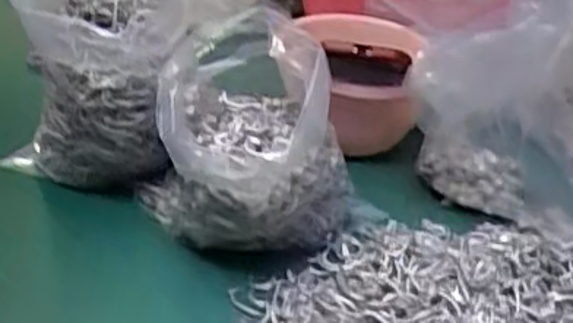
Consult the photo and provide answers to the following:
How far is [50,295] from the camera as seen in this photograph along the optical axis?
59.1cm

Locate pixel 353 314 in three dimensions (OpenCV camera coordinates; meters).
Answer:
(0.045, 0.104, 0.576)

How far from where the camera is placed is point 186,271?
2.024ft

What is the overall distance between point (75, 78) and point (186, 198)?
0.381 feet

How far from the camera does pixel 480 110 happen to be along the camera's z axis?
29.04 inches

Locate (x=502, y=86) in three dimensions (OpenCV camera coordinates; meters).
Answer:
(0.175, -0.061, 0.689)

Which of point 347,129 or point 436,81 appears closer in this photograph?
point 436,81

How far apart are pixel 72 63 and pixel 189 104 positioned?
0.086 m

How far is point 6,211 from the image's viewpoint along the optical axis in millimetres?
659

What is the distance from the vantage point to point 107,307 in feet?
1.915

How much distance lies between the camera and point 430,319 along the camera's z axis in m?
0.576

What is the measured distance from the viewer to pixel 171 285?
0.603 m

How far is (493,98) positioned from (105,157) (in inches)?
12.61

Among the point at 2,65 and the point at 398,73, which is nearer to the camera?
the point at 398,73

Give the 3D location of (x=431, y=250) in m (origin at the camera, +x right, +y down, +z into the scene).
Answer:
(0.106, 0.065, 0.618)

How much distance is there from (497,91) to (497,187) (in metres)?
0.080

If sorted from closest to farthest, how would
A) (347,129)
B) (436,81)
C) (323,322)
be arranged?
(323,322) → (436,81) → (347,129)

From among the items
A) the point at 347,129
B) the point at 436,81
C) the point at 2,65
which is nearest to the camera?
the point at 436,81

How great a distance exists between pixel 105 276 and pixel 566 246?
341mm

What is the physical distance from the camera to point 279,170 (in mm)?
571

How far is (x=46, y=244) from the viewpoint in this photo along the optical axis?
63.7 centimetres

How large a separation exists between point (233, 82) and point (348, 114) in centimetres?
10.2

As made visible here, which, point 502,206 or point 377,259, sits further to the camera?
point 502,206
